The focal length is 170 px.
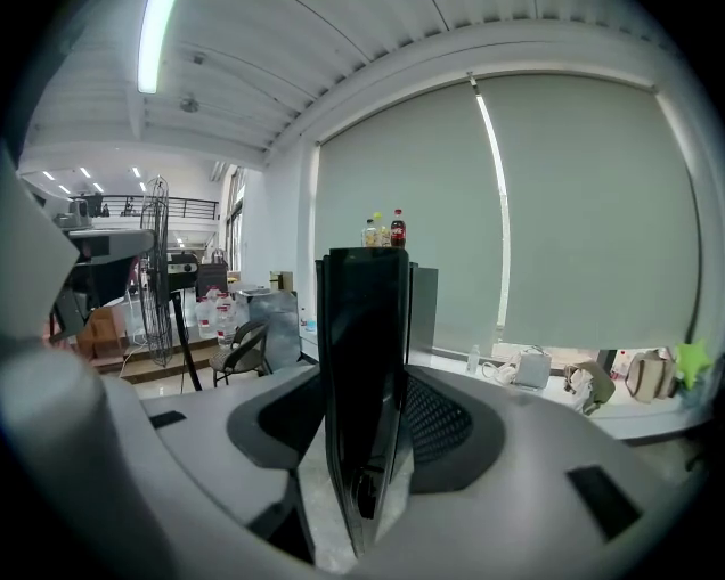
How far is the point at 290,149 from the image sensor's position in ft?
5.811

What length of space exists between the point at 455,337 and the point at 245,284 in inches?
134.40

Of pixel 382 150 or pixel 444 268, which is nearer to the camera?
pixel 444 268

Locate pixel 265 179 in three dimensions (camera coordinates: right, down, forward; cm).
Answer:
(-156.0, -174.2, 225.0)

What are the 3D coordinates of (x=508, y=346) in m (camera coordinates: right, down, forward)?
(0.917, 0.368, 0.866)

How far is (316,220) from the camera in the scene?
1.848m

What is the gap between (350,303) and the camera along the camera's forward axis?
8.3 centimetres

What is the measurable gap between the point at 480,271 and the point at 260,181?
3.326 m

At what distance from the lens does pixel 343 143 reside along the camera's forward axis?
58.49 inches

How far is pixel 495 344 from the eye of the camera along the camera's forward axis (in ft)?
3.008

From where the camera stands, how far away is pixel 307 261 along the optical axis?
6.100 feet

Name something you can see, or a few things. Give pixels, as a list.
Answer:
- pale grey-green roller blind (568, 228)

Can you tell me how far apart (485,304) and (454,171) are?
2.966ft

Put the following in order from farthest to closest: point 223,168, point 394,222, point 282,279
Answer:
point 223,168 → point 282,279 → point 394,222

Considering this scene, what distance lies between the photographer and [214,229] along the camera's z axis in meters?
5.133

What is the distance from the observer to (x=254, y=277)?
8.757ft

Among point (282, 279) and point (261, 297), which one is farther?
point (282, 279)

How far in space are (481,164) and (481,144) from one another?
0.529 feet
